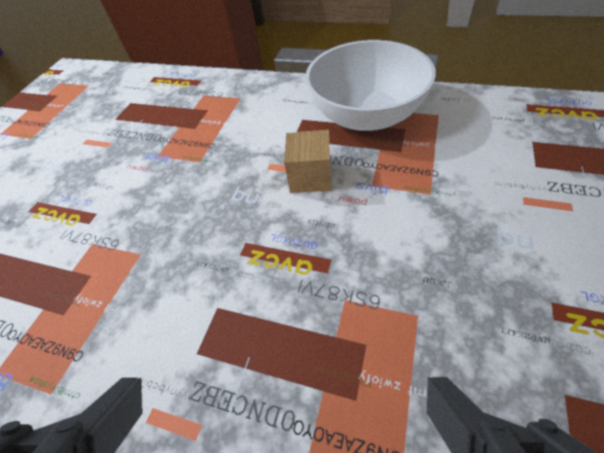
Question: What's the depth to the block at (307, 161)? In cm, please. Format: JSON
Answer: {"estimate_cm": 26.2}

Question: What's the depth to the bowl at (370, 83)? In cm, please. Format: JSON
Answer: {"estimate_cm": 35.9}

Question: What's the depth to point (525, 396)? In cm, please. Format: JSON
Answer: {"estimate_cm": 18.6}

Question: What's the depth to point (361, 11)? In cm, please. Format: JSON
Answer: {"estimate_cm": 220.1}

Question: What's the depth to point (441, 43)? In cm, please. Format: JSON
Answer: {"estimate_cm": 202.2}

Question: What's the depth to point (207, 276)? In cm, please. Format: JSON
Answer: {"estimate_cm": 25.0}

